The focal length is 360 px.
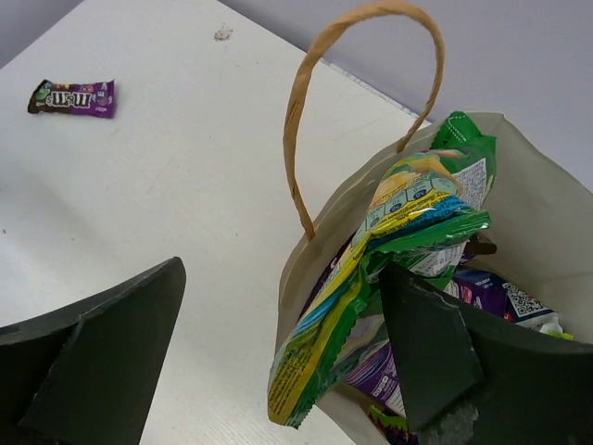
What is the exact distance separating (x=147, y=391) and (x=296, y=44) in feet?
1.900

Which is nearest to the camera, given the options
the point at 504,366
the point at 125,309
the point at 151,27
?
the point at 504,366

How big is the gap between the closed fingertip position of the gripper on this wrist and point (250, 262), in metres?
0.318

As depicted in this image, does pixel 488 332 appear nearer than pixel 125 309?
Yes

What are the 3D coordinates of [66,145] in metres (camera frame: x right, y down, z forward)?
(-0.350, -0.126, 0.545)

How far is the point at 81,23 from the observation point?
62.4 cm

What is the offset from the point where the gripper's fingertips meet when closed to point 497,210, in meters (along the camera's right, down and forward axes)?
(0.159, -0.030, 0.126)

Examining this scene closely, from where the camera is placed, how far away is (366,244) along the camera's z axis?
4.96 inches

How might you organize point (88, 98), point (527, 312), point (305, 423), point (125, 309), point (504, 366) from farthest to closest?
point (88, 98) → point (305, 423) → point (527, 312) → point (125, 309) → point (504, 366)

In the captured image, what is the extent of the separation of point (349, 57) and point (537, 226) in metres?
0.382

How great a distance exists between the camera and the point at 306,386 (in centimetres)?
13.3

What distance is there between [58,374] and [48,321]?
0.057ft

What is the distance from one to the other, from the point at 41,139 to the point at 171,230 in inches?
10.75

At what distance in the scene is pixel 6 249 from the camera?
496mm

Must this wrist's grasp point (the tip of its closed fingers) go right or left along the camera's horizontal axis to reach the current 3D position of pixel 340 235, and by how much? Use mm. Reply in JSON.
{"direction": "right", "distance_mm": 31}

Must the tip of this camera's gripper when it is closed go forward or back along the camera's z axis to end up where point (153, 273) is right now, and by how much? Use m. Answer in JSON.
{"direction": "back", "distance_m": 0.028}

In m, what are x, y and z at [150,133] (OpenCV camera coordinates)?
(-0.218, -0.140, 0.539)

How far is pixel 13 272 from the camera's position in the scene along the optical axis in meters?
0.485

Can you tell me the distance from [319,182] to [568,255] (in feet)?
0.998

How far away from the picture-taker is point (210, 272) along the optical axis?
1.517ft

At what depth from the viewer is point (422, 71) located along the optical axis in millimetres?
454

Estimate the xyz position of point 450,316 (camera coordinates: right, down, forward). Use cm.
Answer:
(3.7, 2.1, 8.7)

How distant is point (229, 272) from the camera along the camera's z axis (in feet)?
1.512

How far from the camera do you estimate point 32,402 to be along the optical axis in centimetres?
6.5

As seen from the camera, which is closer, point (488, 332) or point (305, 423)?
point (488, 332)

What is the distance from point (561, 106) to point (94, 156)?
1.957ft

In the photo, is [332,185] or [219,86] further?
[219,86]
